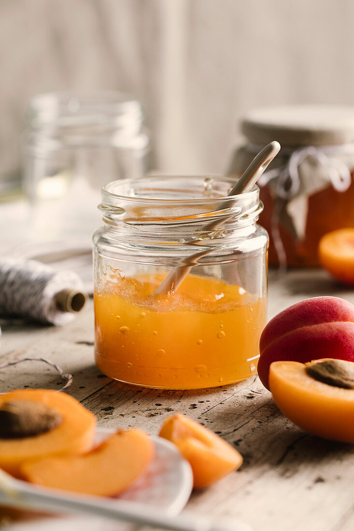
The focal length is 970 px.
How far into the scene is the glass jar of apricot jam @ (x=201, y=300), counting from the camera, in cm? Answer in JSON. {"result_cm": 39.7}
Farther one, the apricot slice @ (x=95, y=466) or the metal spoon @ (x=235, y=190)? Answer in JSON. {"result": "metal spoon"}
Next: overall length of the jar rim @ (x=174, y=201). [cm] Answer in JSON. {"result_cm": 6.6}
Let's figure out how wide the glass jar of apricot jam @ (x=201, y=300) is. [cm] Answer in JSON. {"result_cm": 7.1}
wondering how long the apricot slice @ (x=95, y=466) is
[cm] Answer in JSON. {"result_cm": 4.2}
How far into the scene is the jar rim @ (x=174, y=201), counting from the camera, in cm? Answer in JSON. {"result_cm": 38.6}
